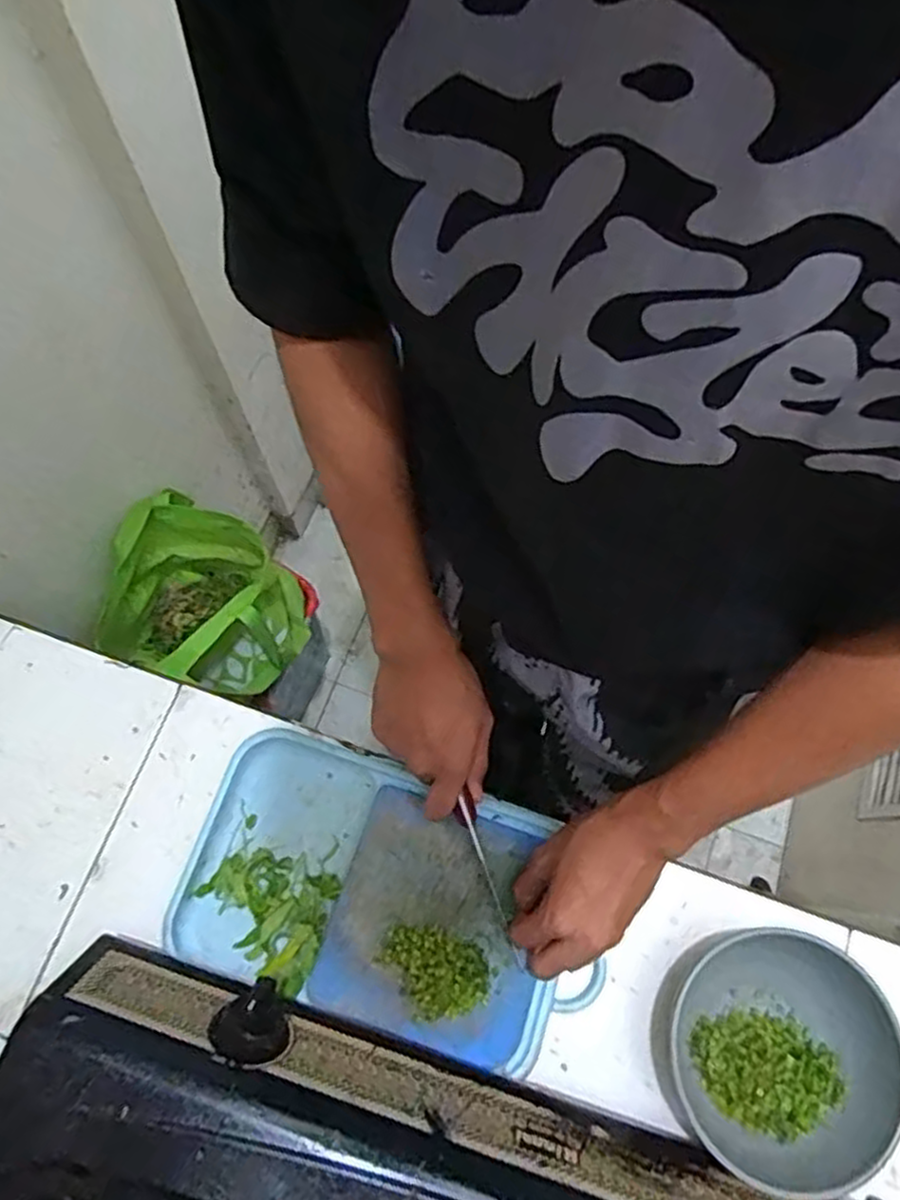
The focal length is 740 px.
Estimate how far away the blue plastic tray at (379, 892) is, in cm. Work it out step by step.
Opposite edges: (198, 836), (604, 983)
Physical span ≈ 34.4 cm
Apparent span = √((604 − 198)² + (983 − 836)²) = 432 px
Depth = focal length × physical span / apparent span = 740 × 34.4 / 432 = 58.9 cm
